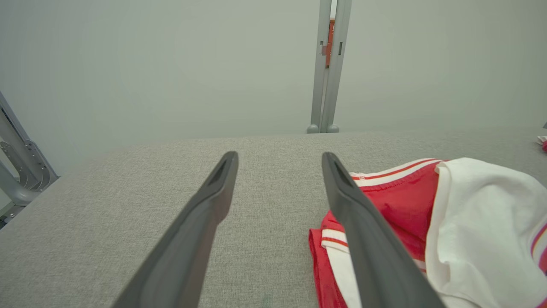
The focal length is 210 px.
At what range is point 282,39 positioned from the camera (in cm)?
57.8

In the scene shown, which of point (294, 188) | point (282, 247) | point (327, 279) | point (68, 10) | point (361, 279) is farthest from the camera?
point (68, 10)

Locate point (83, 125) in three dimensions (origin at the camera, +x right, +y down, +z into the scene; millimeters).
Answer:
(-634, -66, 669)

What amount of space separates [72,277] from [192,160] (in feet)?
0.618

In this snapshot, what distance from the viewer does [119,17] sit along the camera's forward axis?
20.64 inches

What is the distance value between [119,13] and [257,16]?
35.7cm

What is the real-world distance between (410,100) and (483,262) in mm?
659

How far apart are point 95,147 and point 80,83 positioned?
0.753 ft

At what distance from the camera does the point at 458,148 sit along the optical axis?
34.8cm

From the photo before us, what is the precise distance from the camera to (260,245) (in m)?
0.201

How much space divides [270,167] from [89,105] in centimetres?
68.3

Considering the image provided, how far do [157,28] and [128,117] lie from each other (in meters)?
0.299

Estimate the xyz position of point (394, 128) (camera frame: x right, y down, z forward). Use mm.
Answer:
(422, -60, 729)

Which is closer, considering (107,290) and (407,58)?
(107,290)

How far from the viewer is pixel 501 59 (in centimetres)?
61.6

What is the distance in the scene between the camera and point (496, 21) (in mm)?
559

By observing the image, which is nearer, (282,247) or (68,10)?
(282,247)

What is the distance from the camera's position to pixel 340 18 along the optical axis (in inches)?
21.66

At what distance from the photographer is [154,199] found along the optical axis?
0.257 m

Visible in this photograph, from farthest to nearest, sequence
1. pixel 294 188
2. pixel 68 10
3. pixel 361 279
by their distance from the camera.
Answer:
pixel 68 10 > pixel 294 188 > pixel 361 279

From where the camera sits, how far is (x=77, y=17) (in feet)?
1.687

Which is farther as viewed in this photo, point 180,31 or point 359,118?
point 359,118

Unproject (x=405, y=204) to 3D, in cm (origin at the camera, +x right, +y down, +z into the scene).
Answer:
(11.4, 5.1, 17.9)
